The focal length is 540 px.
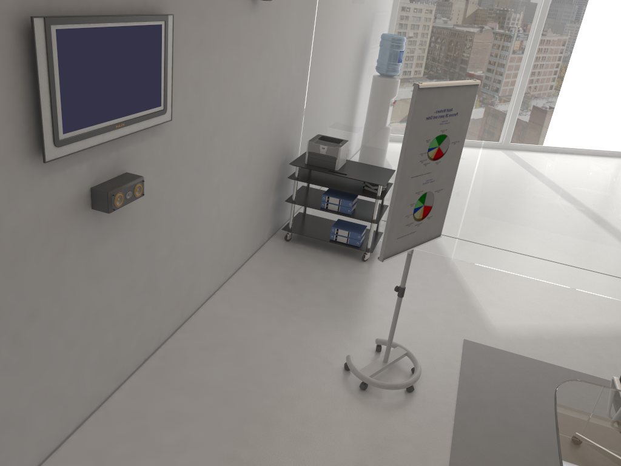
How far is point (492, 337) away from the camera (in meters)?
4.54

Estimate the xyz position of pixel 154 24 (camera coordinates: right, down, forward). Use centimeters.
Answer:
(-81, -109, 281)

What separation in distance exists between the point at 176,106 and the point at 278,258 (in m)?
2.32

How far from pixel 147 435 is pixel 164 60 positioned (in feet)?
7.04

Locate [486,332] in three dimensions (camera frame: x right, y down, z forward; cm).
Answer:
(150, 85, 459)

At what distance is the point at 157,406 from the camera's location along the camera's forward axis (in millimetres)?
3355

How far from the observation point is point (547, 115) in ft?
16.5

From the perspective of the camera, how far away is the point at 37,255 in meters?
2.48

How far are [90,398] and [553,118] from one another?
4502mm

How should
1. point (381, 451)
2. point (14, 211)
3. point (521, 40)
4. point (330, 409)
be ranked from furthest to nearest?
point (521, 40), point (330, 409), point (381, 451), point (14, 211)

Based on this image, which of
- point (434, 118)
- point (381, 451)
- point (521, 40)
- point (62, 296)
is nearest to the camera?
point (62, 296)

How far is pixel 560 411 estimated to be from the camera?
2.69m

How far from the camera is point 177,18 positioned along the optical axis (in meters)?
3.09

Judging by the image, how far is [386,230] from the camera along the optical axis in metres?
3.19

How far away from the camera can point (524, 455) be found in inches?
132

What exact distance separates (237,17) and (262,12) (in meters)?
0.45

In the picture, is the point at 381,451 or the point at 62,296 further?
the point at 381,451

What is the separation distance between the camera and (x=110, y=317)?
3176 millimetres

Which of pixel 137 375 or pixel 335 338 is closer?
pixel 137 375

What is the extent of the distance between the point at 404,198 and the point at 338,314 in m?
1.69

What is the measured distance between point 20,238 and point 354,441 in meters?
2.20

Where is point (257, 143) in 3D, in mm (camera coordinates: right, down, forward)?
(-467, -786, 4728)
